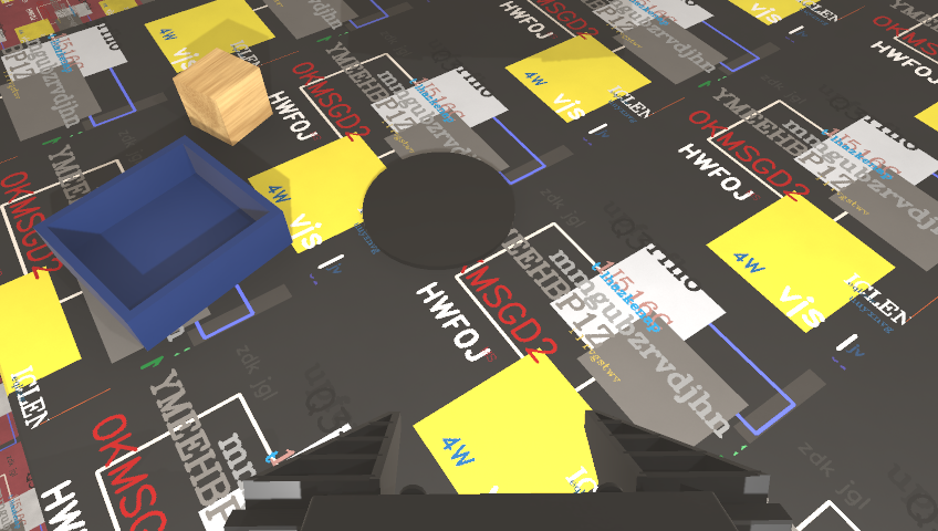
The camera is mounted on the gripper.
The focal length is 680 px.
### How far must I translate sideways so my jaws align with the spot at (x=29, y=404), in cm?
Left 23.5 cm

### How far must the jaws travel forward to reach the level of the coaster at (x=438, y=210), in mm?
About 278 mm

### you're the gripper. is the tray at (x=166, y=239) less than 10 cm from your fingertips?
No

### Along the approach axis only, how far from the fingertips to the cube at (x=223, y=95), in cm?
About 31.4 cm

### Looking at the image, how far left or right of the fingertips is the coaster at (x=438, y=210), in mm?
Left 19 mm

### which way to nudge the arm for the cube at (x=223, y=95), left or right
Left

